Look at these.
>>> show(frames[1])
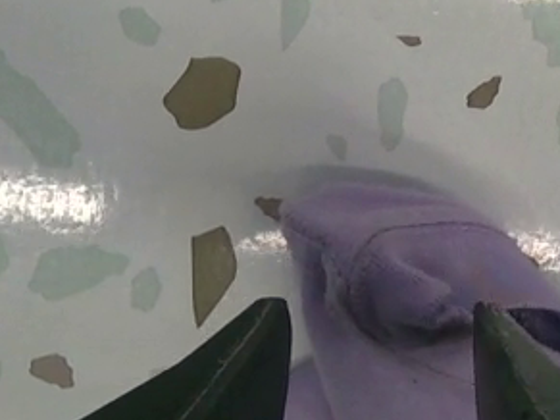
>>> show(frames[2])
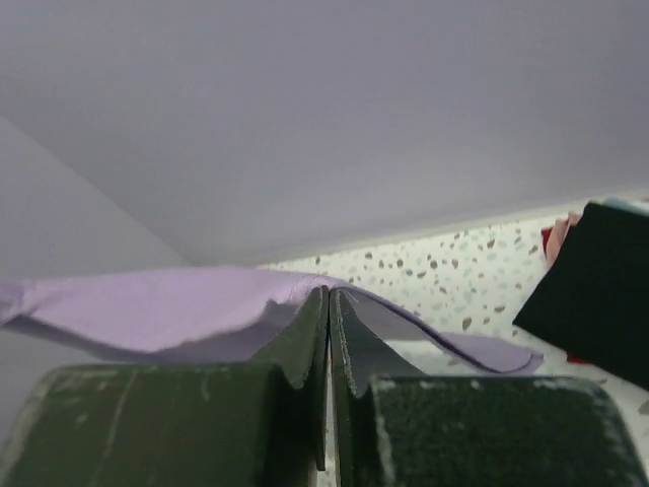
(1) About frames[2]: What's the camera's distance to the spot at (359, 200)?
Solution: Around 810 mm.
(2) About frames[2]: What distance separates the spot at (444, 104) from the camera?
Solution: Around 606 mm.
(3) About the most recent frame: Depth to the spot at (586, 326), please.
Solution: Around 511 mm.
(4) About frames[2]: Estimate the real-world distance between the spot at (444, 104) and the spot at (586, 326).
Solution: Around 370 mm.
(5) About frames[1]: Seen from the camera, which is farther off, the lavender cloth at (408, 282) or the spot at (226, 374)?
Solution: The lavender cloth at (408, 282).
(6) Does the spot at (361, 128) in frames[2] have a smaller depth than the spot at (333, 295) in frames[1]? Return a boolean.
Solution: False
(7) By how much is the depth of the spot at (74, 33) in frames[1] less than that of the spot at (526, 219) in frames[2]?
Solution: 566 mm.
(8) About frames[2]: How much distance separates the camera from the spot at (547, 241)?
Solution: Around 686 mm.
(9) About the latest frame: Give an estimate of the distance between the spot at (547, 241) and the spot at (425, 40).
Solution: Around 394 mm.
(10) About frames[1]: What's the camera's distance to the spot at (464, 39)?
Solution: Around 175 mm.
